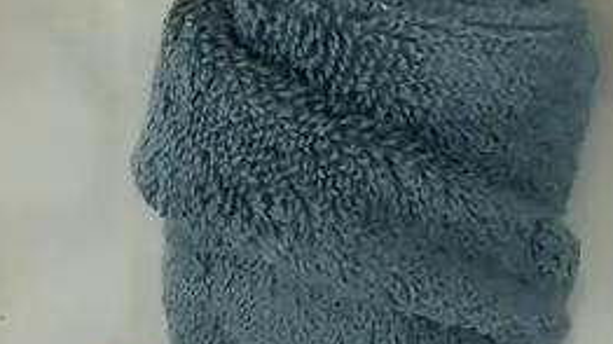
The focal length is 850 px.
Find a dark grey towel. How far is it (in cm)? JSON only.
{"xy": [366, 284], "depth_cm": 12.3}
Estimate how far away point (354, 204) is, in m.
0.119
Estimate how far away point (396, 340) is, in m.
0.128
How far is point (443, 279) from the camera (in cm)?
12.5
